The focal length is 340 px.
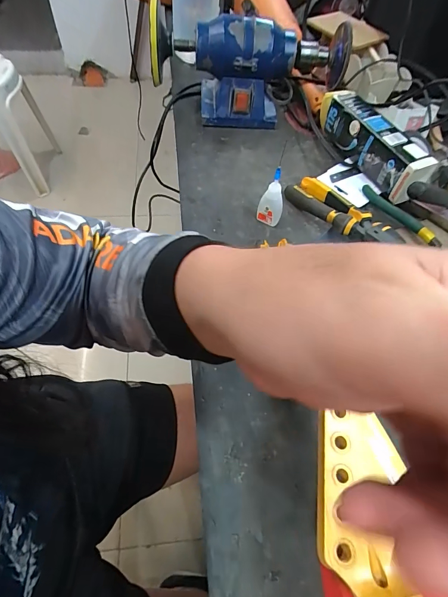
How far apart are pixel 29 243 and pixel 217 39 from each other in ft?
1.655

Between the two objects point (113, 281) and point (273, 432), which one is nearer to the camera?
point (113, 281)

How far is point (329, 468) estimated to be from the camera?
26.0 cm

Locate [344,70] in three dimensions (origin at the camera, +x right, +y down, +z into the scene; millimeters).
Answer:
(195, -371, 552)

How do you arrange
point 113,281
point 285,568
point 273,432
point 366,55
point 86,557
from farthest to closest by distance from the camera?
point 366,55 → point 86,557 → point 273,432 → point 285,568 → point 113,281

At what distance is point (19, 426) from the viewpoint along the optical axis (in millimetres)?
456

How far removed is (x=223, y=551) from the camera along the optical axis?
295 mm

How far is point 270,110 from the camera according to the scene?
64.1 cm

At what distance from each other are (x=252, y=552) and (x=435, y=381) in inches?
12.08

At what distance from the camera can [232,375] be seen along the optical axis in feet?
1.228

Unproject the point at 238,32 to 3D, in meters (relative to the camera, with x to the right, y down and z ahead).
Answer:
(0.021, -0.397, 0.508)

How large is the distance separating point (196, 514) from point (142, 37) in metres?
1.730

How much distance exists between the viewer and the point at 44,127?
1624 millimetres

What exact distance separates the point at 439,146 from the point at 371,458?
547 millimetres

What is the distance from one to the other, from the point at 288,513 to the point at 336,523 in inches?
3.08

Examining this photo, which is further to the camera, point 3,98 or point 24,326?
point 3,98

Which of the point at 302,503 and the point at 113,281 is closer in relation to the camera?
the point at 113,281

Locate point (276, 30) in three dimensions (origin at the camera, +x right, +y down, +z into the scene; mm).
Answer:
(83, -422, 536)

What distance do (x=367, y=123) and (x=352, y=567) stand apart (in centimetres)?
53.7

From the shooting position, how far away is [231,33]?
52.3 centimetres

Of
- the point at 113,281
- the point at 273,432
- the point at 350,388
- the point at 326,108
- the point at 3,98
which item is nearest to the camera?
the point at 350,388

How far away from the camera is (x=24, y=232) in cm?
24.9

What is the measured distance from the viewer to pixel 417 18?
571 mm
